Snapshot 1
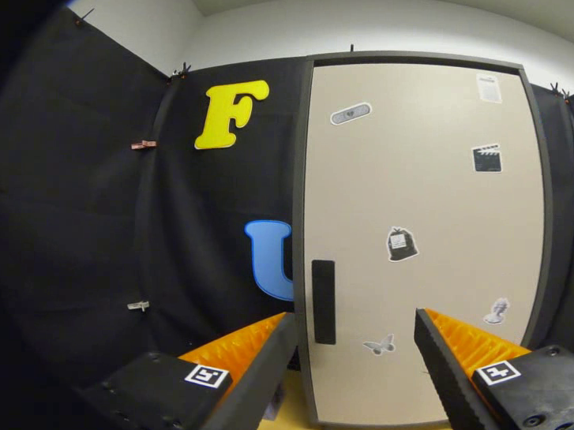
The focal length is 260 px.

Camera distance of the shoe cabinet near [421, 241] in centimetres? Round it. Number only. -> 31
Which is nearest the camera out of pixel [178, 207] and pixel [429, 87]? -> pixel [429, 87]
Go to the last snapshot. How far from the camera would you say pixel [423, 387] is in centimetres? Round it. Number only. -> 31
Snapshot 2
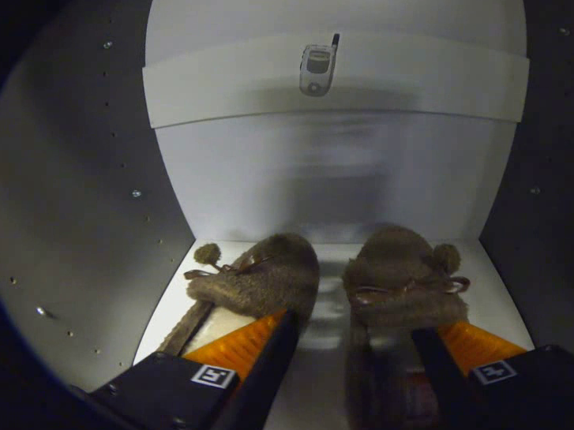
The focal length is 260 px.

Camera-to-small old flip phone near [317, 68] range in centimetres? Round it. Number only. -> 16
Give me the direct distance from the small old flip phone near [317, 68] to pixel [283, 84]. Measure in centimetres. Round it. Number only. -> 3
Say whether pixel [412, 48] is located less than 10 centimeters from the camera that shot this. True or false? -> False
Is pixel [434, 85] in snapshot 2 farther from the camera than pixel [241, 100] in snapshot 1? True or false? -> False
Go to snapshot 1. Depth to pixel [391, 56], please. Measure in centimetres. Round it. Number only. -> 32
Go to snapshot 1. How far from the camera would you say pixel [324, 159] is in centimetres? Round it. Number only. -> 36
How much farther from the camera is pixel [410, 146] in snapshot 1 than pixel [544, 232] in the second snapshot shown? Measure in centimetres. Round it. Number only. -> 19
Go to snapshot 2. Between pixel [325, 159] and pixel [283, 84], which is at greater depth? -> pixel [325, 159]
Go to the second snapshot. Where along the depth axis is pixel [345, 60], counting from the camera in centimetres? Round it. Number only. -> 15
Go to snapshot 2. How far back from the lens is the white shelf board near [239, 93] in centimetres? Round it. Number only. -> 18
